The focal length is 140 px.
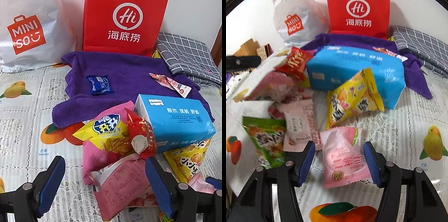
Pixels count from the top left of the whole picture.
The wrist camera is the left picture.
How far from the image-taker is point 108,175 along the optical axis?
145 millimetres

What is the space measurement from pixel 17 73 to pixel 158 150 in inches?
16.02

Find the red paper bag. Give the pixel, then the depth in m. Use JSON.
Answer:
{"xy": [125, 14], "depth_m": 0.311}

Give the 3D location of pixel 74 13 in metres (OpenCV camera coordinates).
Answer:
(-0.118, -0.337, 0.382)

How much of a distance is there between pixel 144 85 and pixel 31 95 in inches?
10.97

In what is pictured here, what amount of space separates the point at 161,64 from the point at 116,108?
0.980ft

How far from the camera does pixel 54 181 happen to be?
0.082 meters

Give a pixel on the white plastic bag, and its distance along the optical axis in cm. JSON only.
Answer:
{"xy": [21, 23], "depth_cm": 23.4}

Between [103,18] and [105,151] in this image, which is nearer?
[105,151]

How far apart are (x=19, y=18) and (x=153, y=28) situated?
14.27 inches

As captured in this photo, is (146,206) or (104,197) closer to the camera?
(104,197)

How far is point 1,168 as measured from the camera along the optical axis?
15.8 cm

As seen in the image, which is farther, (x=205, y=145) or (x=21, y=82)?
(x=21, y=82)

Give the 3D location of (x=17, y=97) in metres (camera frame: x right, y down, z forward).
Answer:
(-0.207, -0.033, 0.263)

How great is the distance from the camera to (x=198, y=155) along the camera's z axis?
184 millimetres

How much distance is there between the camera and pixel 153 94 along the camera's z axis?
1.101 ft

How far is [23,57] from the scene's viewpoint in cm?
30.1

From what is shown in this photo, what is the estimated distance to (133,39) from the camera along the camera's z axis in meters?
0.378

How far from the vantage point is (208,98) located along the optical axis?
39.7 cm
